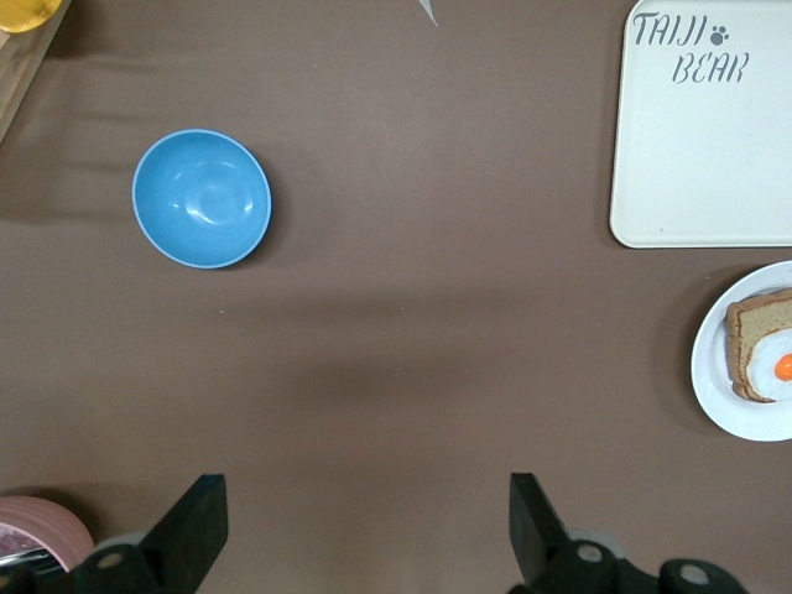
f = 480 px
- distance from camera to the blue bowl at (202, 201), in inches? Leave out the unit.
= 20.0
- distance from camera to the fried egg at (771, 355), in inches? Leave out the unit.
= 21.7
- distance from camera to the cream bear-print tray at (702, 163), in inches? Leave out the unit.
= 20.9
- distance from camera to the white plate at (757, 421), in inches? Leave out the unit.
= 23.0
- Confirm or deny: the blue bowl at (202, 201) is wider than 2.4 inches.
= yes
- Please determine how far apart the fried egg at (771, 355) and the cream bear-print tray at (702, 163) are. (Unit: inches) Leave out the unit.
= 9.3
